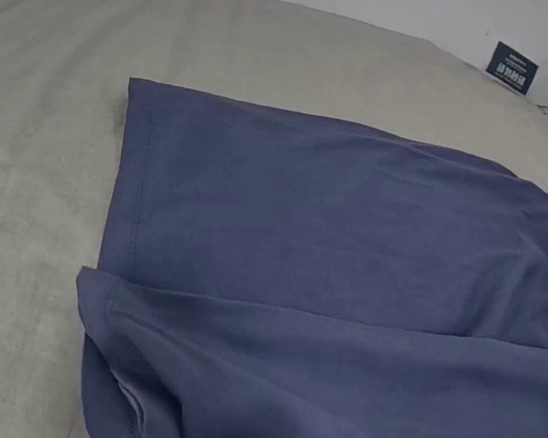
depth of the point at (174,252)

~21.1 centimetres

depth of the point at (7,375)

~13.3 centimetres

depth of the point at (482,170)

~41.2 centimetres

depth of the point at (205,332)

~17.4 centimetres

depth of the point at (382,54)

~67.0 centimetres

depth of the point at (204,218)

~23.5 centimetres

